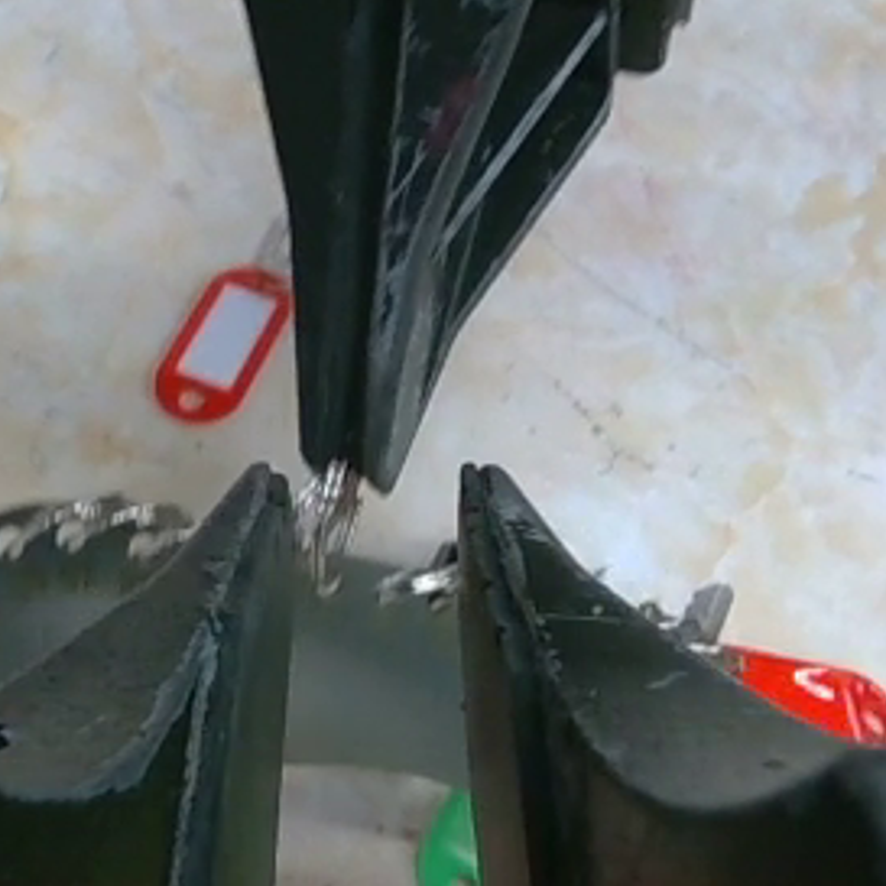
How wide does the hand have to open to take the red tag at 228,335? 22 millimetres
the depth at the red tag at 228,335? 314 millimetres
